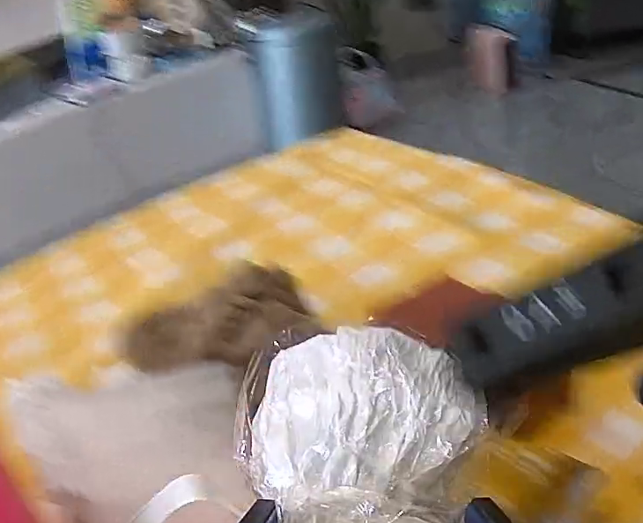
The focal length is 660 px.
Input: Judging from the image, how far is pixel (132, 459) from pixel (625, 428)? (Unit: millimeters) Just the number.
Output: 244
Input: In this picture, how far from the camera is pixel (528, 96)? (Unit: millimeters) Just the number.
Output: 2128
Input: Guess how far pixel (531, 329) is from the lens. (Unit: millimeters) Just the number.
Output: 157
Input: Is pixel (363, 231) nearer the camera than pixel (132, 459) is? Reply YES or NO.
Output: NO.
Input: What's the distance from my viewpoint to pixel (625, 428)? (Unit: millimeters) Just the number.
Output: 310
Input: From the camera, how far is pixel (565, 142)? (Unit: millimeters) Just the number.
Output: 1741
